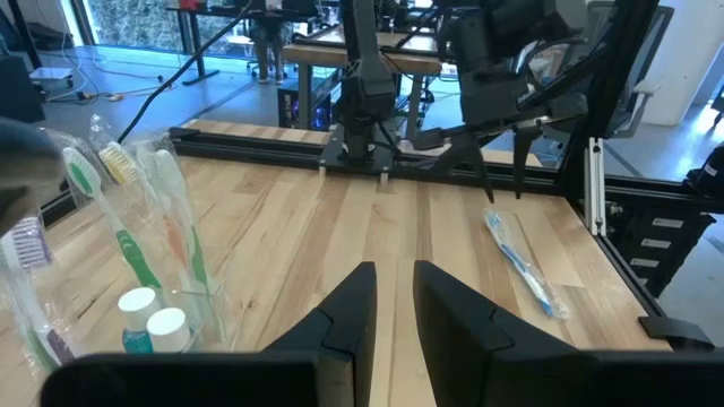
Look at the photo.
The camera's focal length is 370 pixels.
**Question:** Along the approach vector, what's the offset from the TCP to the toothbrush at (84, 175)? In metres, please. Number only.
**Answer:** 0.122

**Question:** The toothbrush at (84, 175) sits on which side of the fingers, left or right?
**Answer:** left

